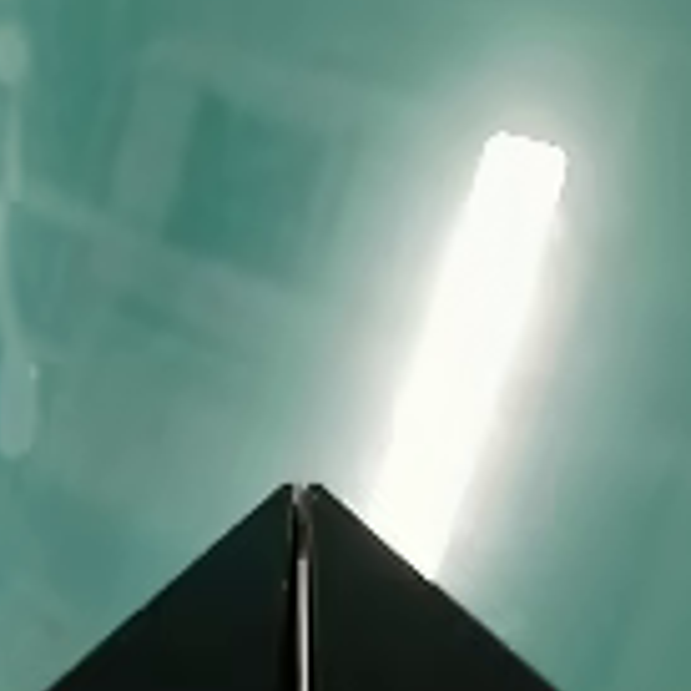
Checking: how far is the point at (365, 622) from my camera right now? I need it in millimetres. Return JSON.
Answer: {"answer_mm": 121}
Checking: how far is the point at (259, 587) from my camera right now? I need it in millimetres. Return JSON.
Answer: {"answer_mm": 129}
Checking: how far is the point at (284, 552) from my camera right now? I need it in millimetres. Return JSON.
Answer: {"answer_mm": 141}
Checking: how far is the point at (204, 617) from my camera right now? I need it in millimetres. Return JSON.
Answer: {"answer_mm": 120}
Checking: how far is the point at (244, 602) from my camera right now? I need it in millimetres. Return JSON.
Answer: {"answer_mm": 125}
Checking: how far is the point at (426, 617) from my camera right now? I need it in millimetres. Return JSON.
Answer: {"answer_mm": 122}
